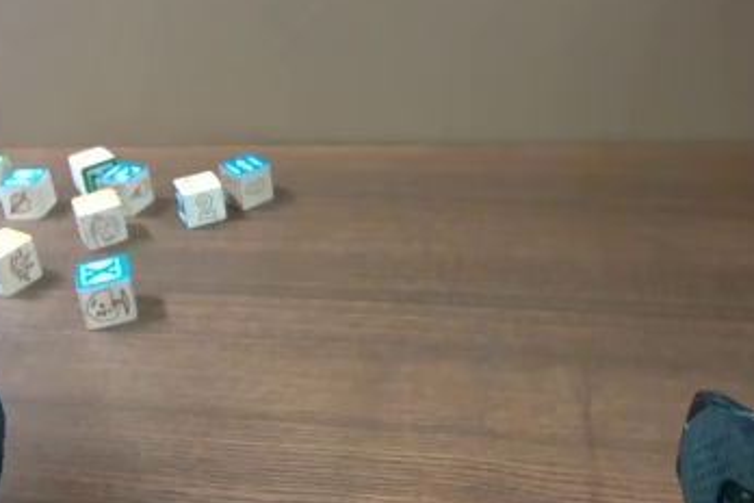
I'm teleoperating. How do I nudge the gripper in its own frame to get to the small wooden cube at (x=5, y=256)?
The gripper should go 8.6in left, 6.6in down and 12.2in forward.
